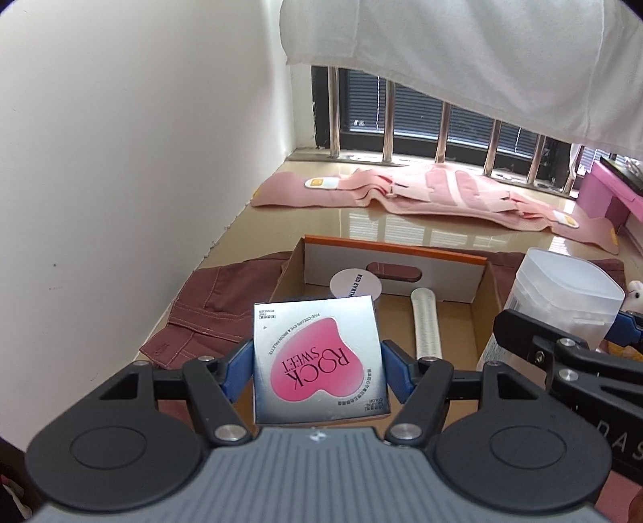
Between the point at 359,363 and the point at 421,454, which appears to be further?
the point at 359,363

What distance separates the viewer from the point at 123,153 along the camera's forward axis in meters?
0.259

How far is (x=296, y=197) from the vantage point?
0.582m

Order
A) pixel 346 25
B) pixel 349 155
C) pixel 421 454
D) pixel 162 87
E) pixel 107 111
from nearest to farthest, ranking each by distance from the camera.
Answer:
pixel 421 454, pixel 107 111, pixel 162 87, pixel 346 25, pixel 349 155

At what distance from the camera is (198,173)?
407 mm

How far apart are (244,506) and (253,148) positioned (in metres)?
0.621

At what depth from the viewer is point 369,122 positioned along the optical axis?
2.445 ft

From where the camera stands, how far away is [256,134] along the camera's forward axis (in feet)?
1.869

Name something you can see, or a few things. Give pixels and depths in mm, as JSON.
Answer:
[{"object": "ribbed white tube", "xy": [427, 324], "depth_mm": 315}, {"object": "flat silver box", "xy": [320, 364], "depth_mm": 134}, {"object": "round white lid", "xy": [356, 284], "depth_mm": 317}, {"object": "open cardboard box", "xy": [392, 262], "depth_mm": 344}]

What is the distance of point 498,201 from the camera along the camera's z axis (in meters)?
0.548

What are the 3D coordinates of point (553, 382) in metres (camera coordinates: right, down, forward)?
(0.074, 0.035, 0.069)

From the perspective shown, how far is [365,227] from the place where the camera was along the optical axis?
50.0 cm

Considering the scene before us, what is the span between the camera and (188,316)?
0.340 m

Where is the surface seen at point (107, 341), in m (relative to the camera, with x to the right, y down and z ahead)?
(-0.236, 0.078, 0.267)

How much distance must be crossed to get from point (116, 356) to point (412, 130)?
79.2cm

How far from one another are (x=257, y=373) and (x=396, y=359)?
0.063m

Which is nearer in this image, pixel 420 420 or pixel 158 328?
pixel 420 420

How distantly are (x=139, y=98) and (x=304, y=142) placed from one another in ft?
1.977
